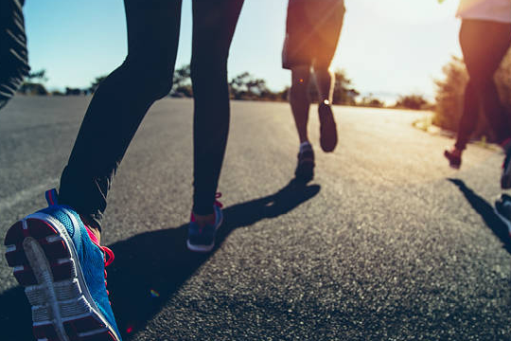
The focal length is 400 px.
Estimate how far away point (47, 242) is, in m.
0.646
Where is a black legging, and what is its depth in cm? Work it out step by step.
Position in the image: (482, 78)
Edge pixels: (466, 147), (485, 21)
Size in pixels = sqrt((485 - 466)**2 + (147 - 21)**2) = 127 px
Real size ~ 61.5 cm
Depth = focal length * real size / size in pixels = 400 * 61.5 / 127 = 193.7 cm
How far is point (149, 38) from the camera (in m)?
0.801
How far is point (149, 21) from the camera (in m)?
0.791
